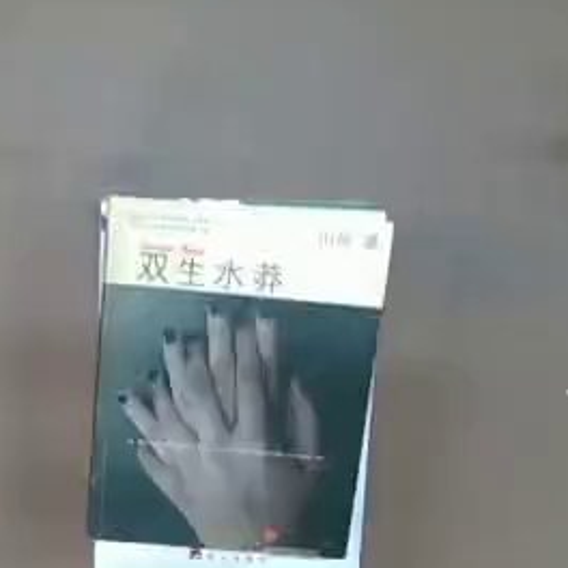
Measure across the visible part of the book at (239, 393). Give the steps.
Real span ≈ 16.6 cm
Endpoints: (98, 387), (373, 399)
Span in the image = √((373 - 98)² + (399 - 387)²) = 275 px
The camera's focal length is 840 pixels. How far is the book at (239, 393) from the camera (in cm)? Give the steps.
Depth = focal length × real span / span in the image = 840 × 16.6 / 275 = 50.7 cm
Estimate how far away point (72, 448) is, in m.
0.565
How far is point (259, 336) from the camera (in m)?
0.492
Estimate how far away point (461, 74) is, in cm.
52.1
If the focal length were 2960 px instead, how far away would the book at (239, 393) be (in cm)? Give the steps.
Depth = focal length × real span / span in the image = 2960 × 16.6 / 275 = 178.7 cm
